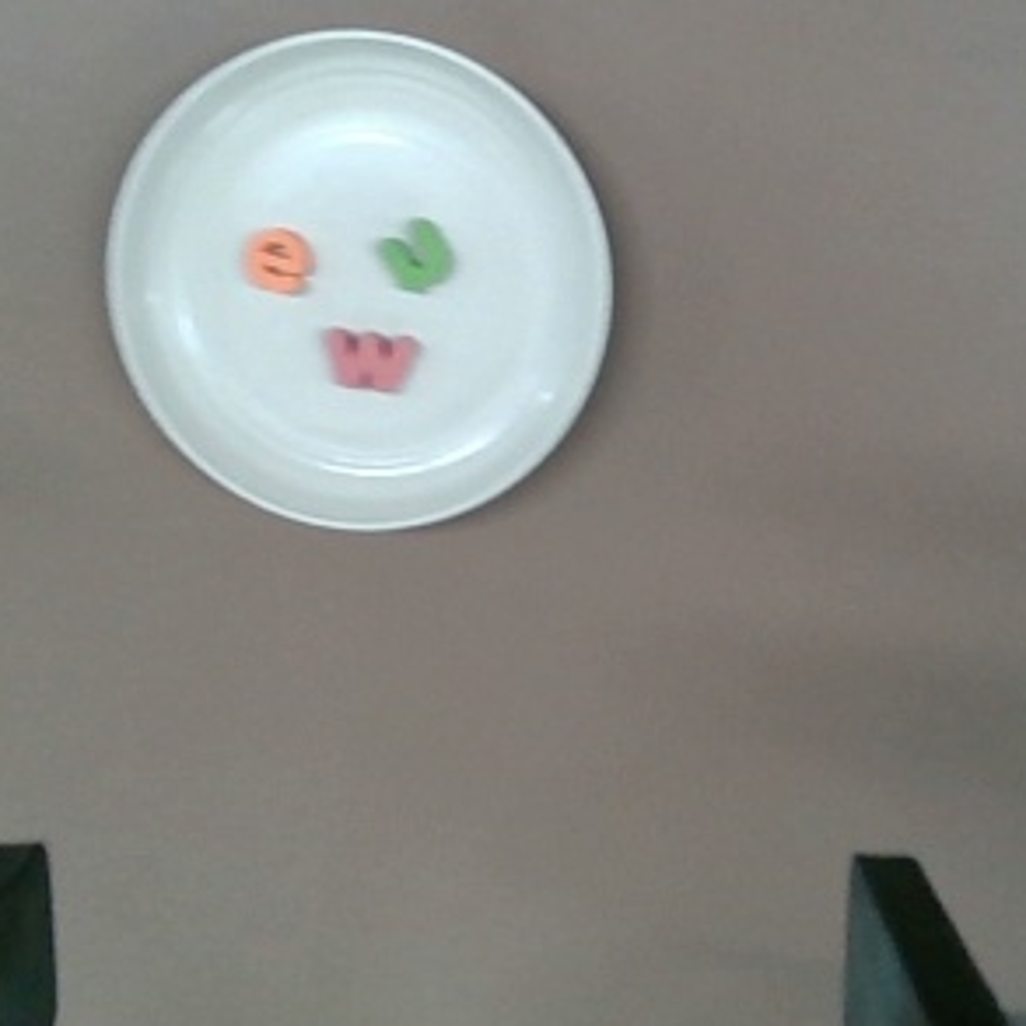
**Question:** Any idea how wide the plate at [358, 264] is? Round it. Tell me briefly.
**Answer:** The plate at [358, 264] is roughly 20 centimetres across.

